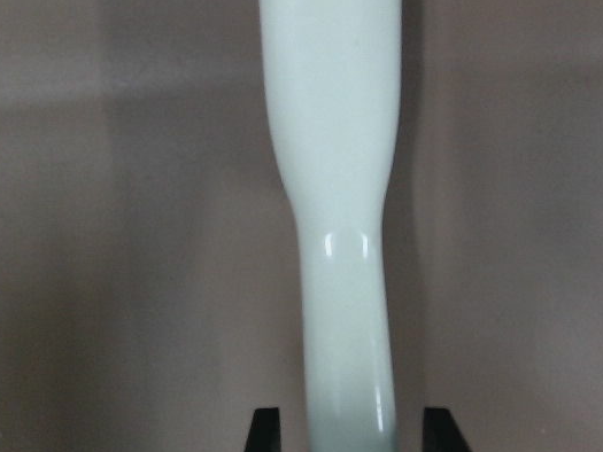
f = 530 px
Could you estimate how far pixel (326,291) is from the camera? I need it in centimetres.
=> About 15 cm.
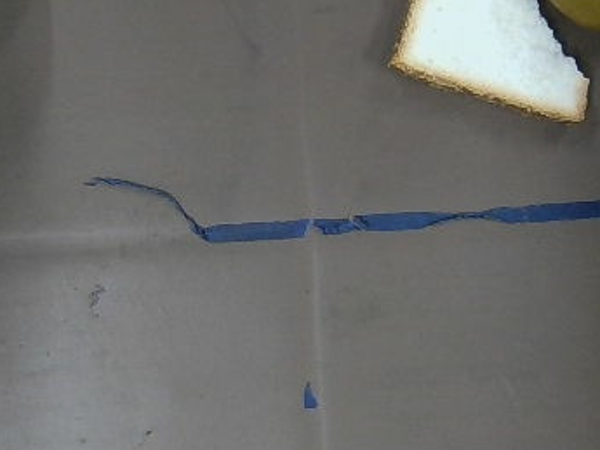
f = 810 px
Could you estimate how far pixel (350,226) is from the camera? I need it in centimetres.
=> About 45 cm.
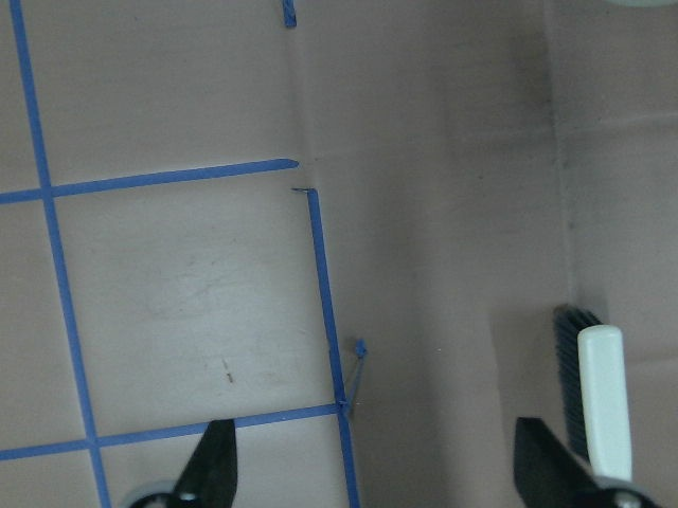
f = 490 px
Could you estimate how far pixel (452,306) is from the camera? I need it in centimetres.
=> About 47 cm.
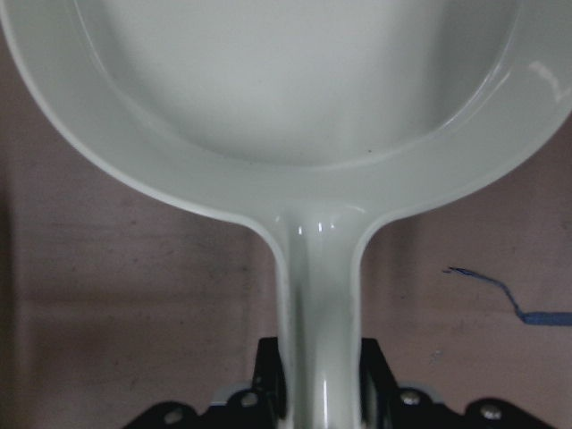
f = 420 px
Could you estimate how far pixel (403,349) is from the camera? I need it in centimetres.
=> About 29 cm.
